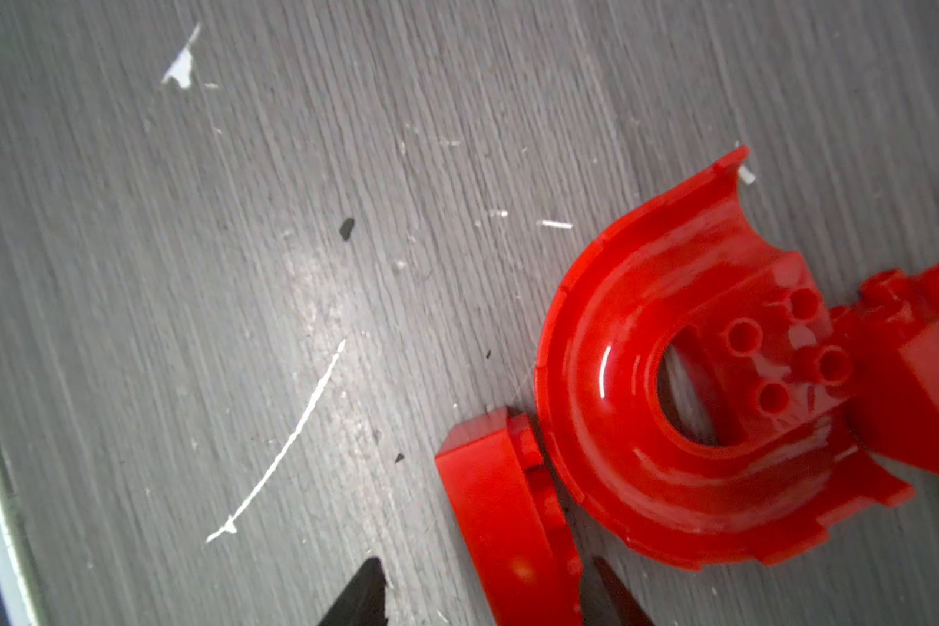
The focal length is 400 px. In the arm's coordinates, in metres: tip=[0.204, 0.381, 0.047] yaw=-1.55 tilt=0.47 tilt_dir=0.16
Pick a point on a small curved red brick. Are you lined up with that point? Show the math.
Small curved red brick: at (508, 545)
Spot straight below the gripper: (482, 574)
Offset right in the picture ~ 0.007 m
Offset up in the picture ~ 0.007 m
Picture right, in the arm's axes = (cos(yaw), sin(yaw)) = (cos(-1.55), sin(-1.55)) = (0.021, -1.000)
Picture up, in the arm's axes = (-sin(yaw), cos(yaw)) = (1.000, 0.021)
Move = offset right * picture right + offset up * picture up = 0.007 * (0.021, -1.000) + 0.007 * (1.000, 0.021) = (0.007, -0.007) m
Target = tip + move = (0.204, 0.381) + (0.007, -0.007) = (0.211, 0.374) m
Distance to move = sqrt(0.007**2 + (-0.007)**2) = 0.010 m
Lined up (within 0.02 m)? 0.010 < 0.02, so yes
